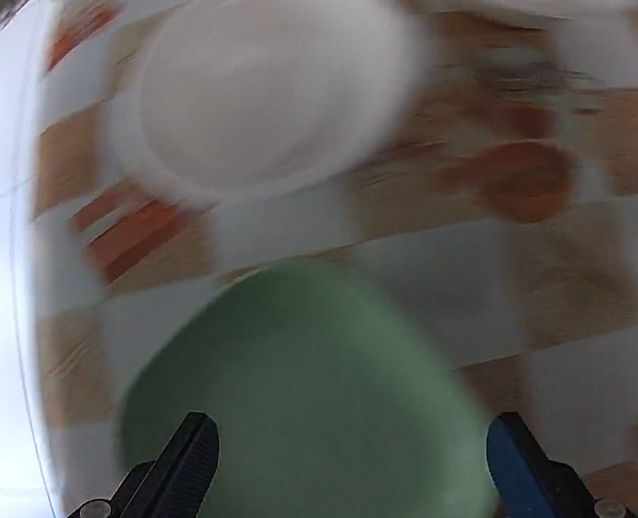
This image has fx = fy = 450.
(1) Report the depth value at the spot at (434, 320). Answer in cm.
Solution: Looks like 18.8 cm.
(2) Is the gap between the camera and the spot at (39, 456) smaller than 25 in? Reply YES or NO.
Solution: NO.
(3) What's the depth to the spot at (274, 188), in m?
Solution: 0.212 m.
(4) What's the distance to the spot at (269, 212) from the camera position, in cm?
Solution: Estimated at 21.1 cm.
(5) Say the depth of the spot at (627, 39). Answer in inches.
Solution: It's roughly 7.6 in from the lens.
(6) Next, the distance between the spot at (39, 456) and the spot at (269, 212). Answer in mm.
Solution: Somewhere around 984 mm.
